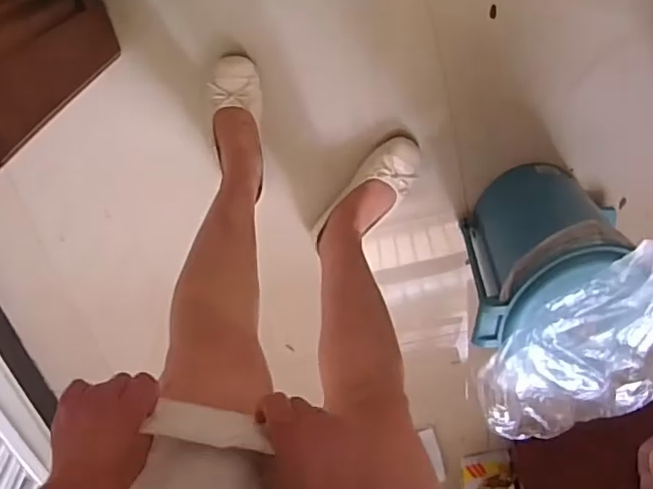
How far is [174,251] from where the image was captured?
1094 millimetres

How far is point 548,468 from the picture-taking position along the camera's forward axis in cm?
123.9

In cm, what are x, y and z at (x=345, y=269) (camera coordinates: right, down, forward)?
(2.8, 3.6, 89.6)

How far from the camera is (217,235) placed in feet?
2.666

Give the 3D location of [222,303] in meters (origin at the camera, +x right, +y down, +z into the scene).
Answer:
(-0.121, 0.071, 0.720)

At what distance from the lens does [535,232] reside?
0.985 m

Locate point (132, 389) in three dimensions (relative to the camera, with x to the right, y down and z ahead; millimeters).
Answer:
(-152, 119, 467)

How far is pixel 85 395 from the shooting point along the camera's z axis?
0.460m

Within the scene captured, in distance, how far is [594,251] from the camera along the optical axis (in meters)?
0.777

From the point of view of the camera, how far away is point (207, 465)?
1.605ft

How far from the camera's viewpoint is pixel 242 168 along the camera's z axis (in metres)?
0.914

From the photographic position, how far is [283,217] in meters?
1.055
